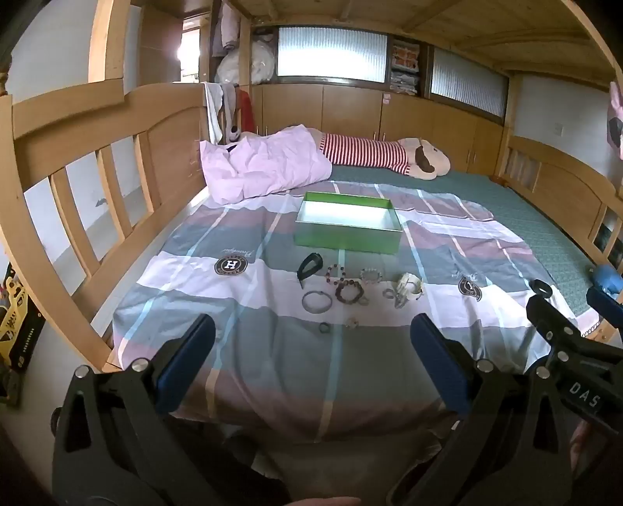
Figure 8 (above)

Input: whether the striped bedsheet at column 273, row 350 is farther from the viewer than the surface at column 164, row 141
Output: nope
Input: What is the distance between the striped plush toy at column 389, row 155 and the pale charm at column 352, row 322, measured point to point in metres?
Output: 1.119 m
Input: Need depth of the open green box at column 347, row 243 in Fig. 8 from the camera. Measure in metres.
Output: 0.613 m
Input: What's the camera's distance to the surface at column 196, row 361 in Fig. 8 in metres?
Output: 0.088 m
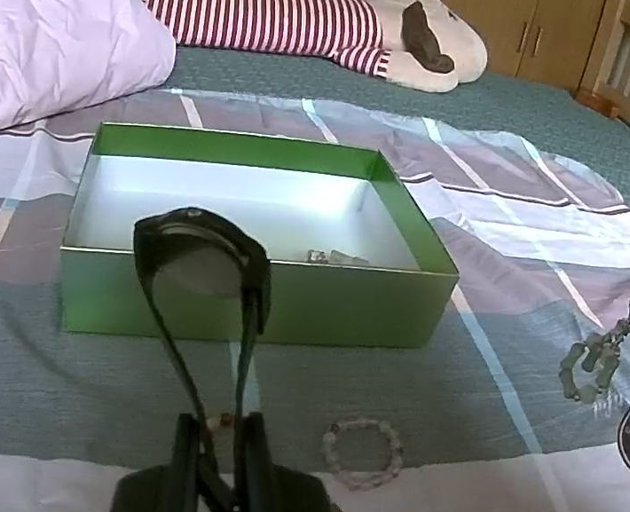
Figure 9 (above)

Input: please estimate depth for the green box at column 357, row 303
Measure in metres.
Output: 0.379 m
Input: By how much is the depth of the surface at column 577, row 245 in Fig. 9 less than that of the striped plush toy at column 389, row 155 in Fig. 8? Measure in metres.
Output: 0.585 m
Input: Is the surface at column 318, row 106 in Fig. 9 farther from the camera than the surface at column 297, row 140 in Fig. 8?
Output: nope
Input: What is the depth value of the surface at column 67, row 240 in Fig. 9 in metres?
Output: 0.330 m
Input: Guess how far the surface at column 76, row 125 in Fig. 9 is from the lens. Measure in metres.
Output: 0.609 m
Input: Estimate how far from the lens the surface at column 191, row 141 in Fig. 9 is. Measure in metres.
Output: 0.498 m
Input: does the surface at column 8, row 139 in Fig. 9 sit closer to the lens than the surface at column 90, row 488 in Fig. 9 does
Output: nope
